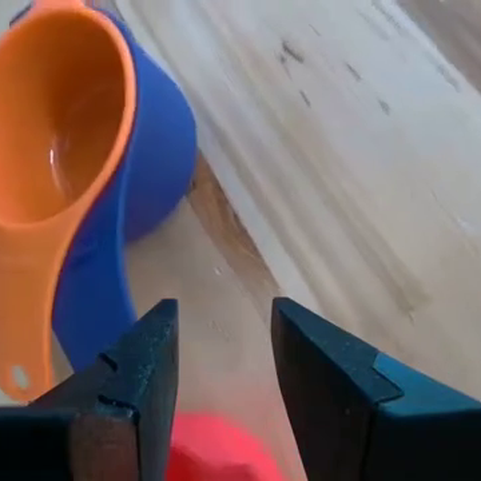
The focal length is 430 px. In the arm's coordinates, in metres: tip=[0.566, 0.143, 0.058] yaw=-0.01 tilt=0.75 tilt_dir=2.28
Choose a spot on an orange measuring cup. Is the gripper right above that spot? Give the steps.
Orange measuring cup: at (40, 127)
Where the gripper would land: (299, 317)
Gap right in the image ≈ -0.094 m
Gap up in the image ≈ 0.079 m
Image right, in the arm's axes = (cos(yaw), sin(yaw)) = (cos(-0.01), sin(-0.01)) = (1.000, -0.010)
Image up, in the arm's axes = (-sin(yaw), cos(yaw)) = (0.010, 1.000)
Move = gap right · image right + gap up · image up = -0.094 · (1.000, -0.010) + 0.079 · (0.010, 1.000) = (-0.093, 0.080) m
New position = tip + move = (0.566, 0.143) + (-0.093, 0.080) = (0.473, 0.223) m
Length of the move = √((-0.093)² + 0.080²) = 0.123 m
Lined up (within 0.02 m)? 0.123 ≥ 0.02, so no
